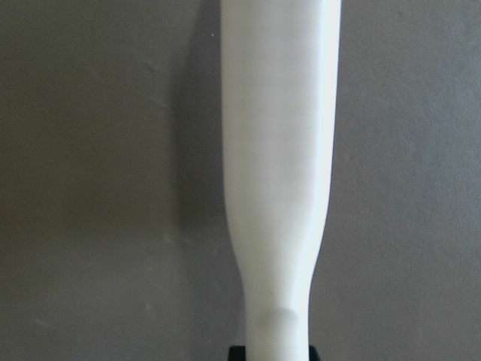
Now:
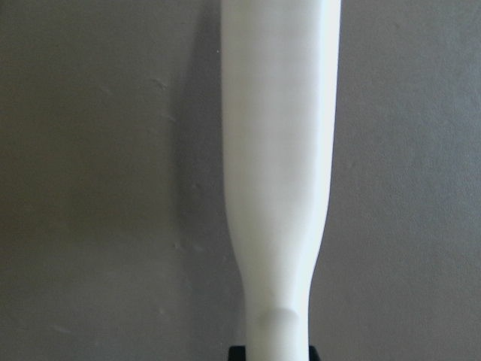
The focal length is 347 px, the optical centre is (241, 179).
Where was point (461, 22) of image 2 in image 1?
[466, 12]
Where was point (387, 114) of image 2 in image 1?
[387, 106]
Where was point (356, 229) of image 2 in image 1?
[352, 224]
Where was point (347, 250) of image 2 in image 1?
[343, 247]
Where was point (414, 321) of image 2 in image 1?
[409, 321]
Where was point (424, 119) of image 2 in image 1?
[425, 112]
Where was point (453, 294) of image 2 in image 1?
[450, 293]
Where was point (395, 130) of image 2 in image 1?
[395, 123]
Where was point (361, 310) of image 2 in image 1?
[355, 308]
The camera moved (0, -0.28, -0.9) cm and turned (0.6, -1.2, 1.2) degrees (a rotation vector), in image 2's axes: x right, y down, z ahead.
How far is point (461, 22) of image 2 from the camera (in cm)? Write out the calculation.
Match in image 1: (466, 12)
Lens distortion: small
Without the rotation = (466, 12) rotated by (-0.6, 1.2, -1.2) degrees = (472, 9)
Shift in y = 9 - 22 = -13 px
Pixels from centre = 9 - 179 = -170 px
Depth = (focal length * move down - pixels from centre * move ahead) / shift = (347 * (-0.28) - (-170) * (-0.9)) / (-13) = (-97.16 - 153) / (-13) = -250.16 / (-13) = 19.2 cm
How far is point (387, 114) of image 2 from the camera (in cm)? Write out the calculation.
Match in image 1: (387, 106)
Lens distortion: small
Without the rotation = (387, 106) rotated by (-0.6, 1.2, -1.2) degrees = (394, 106)
Shift in y = 106 - 114 = -8 px, too small to triangulate
Depth ~ 20.0 cm
